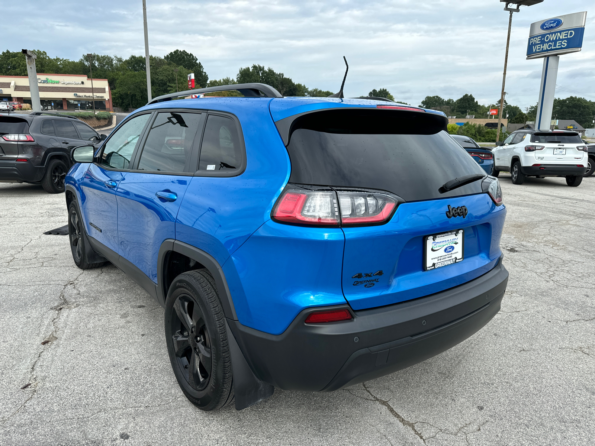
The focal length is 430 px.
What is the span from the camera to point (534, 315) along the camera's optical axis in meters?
3.77

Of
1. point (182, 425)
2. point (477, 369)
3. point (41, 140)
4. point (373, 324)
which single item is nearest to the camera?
point (373, 324)

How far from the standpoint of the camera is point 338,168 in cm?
193

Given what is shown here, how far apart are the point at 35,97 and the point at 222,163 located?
57.5ft

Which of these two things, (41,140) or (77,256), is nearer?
(77,256)

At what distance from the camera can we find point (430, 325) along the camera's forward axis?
2.04 m

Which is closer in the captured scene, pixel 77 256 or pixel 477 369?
pixel 477 369

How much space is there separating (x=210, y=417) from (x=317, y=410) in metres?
0.60

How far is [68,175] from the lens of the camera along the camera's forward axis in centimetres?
486

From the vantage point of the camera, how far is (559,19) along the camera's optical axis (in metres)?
27.1

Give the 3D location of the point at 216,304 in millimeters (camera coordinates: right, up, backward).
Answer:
(-407, -414, -2154)

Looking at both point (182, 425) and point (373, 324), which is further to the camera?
point (182, 425)

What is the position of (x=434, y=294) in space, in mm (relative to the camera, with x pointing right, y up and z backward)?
(687, -358, -2133)

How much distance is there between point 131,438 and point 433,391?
176 centimetres

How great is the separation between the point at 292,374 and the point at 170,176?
1.45 metres

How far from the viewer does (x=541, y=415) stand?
95.0 inches

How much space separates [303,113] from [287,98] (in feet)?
0.99

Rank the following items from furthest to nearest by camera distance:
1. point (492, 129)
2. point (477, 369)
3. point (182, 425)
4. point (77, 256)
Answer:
1. point (492, 129)
2. point (77, 256)
3. point (477, 369)
4. point (182, 425)

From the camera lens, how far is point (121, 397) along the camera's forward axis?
2539 millimetres

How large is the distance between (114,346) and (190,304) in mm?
1075

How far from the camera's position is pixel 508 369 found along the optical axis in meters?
2.89

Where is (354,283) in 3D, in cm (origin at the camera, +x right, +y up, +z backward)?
(25, -26, -186)

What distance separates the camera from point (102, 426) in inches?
90.2
